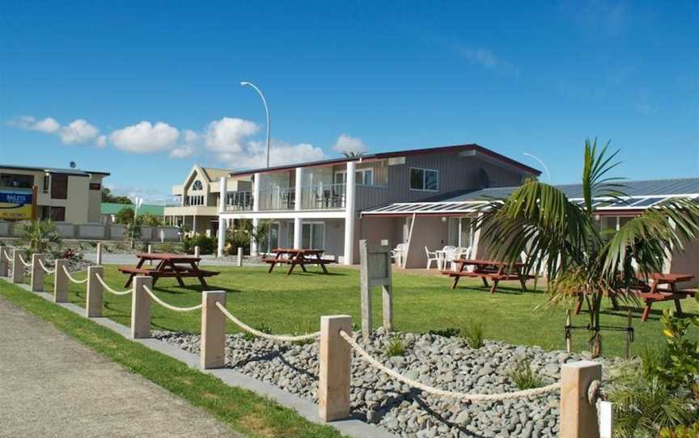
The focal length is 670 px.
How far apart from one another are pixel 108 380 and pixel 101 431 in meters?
1.74

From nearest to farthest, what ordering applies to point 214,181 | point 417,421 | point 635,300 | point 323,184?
point 417,421 < point 635,300 < point 323,184 < point 214,181

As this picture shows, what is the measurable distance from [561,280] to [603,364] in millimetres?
968

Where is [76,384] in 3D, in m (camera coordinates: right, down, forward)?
(-2.66, 1.61, 6.54)

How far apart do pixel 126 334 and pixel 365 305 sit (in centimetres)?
365

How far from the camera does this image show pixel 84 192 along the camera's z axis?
5666cm

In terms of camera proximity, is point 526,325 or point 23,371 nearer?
point 23,371

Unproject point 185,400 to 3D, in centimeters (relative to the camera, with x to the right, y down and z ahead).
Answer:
(-146, 162, 599)

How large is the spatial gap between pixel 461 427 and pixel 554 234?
2.31 meters

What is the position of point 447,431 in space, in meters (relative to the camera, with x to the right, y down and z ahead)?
(0.76, 1.64, 5.16)

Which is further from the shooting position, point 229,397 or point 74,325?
point 74,325

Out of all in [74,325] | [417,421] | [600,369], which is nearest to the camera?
[600,369]

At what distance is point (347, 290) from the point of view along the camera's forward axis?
17438 millimetres

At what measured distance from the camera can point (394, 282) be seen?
67.0 feet

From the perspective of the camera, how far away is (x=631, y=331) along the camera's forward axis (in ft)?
23.0

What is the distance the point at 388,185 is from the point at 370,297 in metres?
24.6

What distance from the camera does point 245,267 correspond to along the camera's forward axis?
27.2m

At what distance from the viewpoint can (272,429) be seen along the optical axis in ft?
16.9

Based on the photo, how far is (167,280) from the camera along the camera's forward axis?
19203 millimetres

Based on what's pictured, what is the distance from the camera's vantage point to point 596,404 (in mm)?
3762

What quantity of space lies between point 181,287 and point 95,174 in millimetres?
47099

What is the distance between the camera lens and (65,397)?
604 cm

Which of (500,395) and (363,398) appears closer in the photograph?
(500,395)
